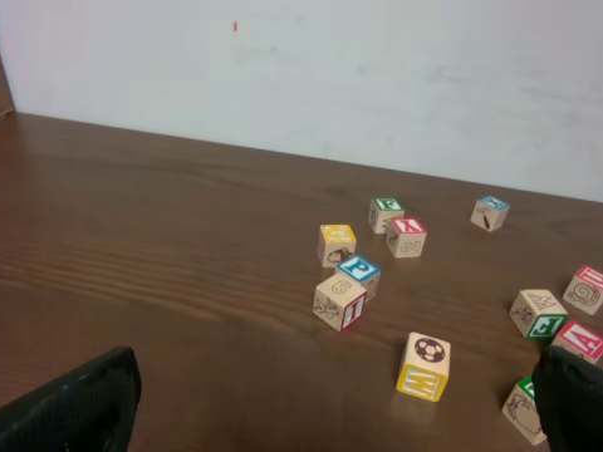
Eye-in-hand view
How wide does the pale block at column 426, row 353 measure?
Best guess: 3.1cm.
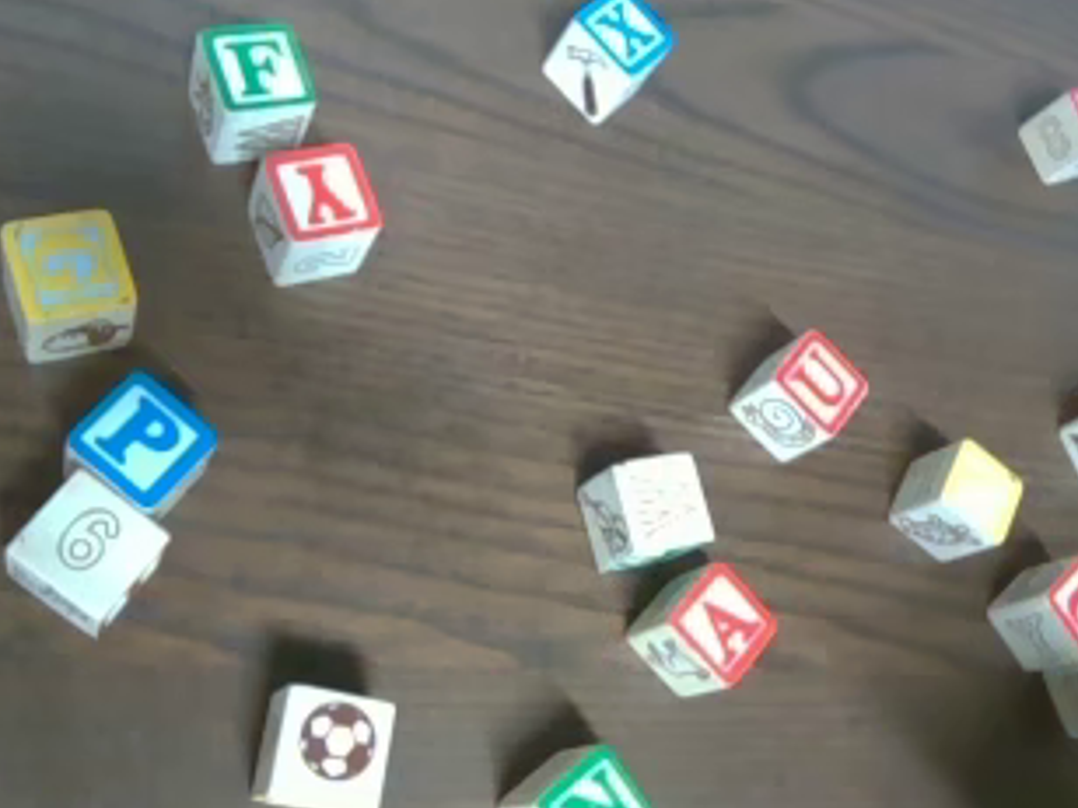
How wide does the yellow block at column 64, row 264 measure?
Best guess: 3.1cm.
